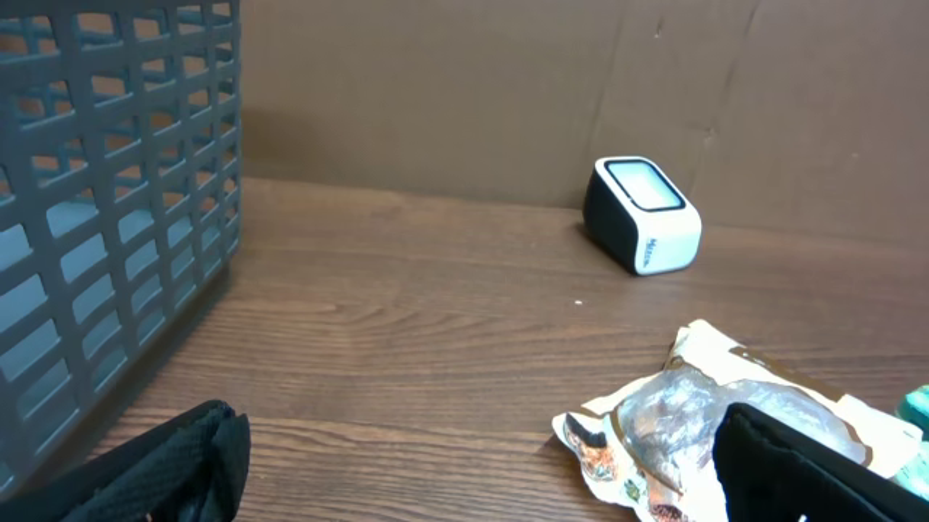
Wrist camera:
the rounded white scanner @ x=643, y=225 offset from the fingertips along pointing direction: 0.367 m
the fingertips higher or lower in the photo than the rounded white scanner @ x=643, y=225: lower
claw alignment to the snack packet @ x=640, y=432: right: 0.106 m / down: 0.145 m
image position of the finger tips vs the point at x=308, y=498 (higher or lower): higher
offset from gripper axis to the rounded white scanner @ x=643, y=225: right: 0.177 m / down: 0.101 m
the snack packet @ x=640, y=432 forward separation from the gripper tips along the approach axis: 0.139 m
